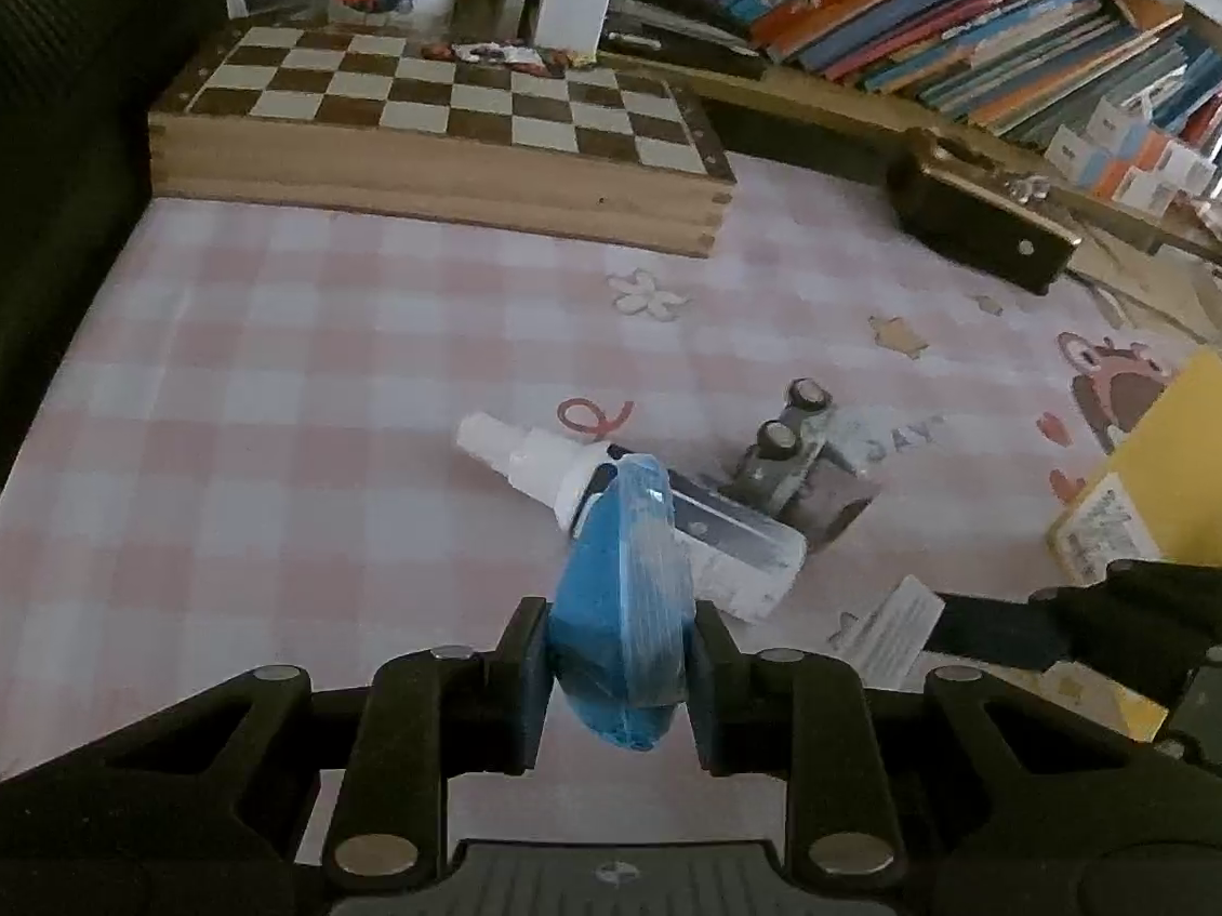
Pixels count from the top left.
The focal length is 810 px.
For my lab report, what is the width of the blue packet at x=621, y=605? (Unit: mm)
25 millimetres.
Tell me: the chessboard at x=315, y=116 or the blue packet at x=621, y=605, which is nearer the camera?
The blue packet.
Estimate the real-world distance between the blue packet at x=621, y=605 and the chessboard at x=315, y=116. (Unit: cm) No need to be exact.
30 centimetres.
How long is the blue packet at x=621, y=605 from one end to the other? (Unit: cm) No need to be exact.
5 centimetres.
